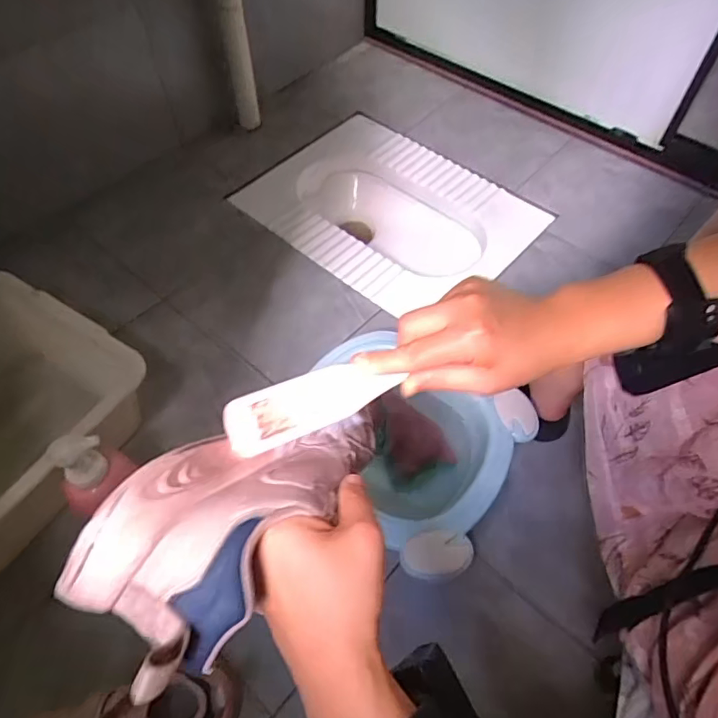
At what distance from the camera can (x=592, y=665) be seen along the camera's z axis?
0.62m

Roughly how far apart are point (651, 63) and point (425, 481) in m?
0.93

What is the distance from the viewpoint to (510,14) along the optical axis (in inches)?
33.61

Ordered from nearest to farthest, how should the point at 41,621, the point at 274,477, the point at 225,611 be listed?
the point at 225,611, the point at 274,477, the point at 41,621

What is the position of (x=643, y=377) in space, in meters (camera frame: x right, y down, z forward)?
(0.207, 0.013, 0.384)

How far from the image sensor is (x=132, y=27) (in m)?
1.04

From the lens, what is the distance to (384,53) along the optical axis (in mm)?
1302

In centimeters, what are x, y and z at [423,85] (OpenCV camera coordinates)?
(15.4, -65.3, 126.1)

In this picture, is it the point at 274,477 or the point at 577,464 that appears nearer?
the point at 274,477

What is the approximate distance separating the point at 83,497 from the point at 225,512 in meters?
0.45

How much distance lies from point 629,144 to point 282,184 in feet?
2.40

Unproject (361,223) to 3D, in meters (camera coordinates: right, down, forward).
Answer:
(0.006, -0.326, 1.269)

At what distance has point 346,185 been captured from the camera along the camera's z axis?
4.086 ft

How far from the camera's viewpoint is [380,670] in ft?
0.84

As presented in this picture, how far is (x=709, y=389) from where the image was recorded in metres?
0.45

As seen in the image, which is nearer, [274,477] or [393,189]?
[274,477]

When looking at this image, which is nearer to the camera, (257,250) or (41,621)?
(41,621)

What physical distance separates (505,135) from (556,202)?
212mm

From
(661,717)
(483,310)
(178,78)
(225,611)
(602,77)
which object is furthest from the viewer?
(178,78)

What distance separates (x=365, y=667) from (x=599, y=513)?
1.289 ft

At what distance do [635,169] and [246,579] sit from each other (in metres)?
1.14

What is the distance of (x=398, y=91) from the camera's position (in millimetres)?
1259

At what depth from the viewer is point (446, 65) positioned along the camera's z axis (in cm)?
129.6
